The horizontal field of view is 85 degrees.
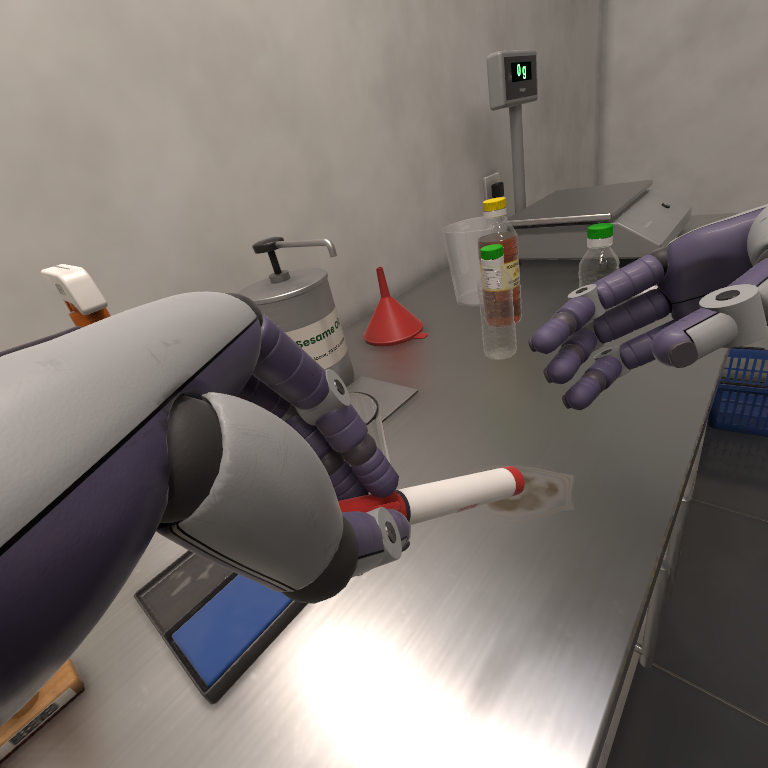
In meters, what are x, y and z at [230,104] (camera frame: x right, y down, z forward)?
(-0.229, -0.416, 0.621)

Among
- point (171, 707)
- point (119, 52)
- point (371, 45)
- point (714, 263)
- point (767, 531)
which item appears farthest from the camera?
point (767, 531)

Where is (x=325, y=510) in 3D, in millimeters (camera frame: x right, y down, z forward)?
(-14, 30, 97)

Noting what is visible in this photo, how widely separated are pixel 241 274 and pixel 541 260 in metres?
0.68

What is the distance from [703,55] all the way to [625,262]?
123.4 cm

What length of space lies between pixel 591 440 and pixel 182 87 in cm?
68.9

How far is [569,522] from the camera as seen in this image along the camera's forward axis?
0.35m

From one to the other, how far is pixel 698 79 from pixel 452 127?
1148mm

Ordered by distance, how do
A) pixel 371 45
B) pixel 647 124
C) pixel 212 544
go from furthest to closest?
pixel 647 124, pixel 371 45, pixel 212 544

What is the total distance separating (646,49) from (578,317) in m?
1.94

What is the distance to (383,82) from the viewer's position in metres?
0.83

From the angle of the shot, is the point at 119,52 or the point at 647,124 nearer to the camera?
the point at 119,52

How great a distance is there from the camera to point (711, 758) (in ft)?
2.82

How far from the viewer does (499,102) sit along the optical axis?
2.913 ft

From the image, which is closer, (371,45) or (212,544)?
(212,544)

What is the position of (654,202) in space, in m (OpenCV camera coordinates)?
(0.595, -0.399, 0.917)

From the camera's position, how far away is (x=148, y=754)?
0.27m

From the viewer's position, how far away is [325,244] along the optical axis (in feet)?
1.59

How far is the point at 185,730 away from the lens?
279 millimetres

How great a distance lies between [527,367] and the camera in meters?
0.58

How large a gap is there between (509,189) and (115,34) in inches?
41.89

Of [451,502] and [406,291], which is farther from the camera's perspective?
[406,291]

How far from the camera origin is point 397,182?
0.91 meters
